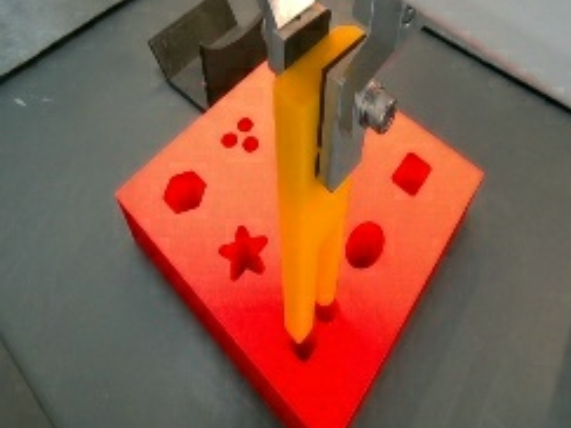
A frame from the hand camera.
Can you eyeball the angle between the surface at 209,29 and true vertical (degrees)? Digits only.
33
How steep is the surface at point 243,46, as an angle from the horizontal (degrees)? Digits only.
84
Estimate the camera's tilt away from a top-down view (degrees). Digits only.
38
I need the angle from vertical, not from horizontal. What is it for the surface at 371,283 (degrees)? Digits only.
89
